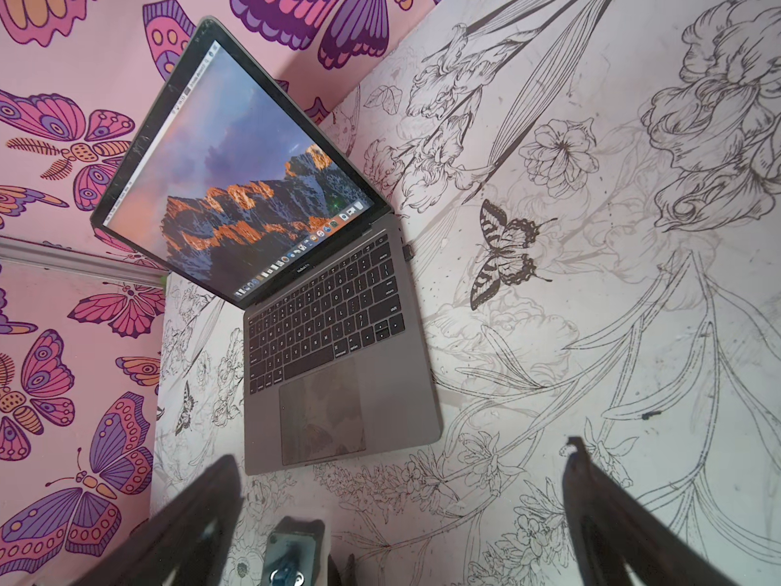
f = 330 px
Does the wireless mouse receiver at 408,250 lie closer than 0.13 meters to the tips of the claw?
no

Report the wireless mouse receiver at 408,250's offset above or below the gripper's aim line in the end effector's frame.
down 0.029 meters

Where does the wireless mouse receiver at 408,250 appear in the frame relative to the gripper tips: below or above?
above

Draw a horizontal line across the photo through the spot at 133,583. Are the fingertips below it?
no

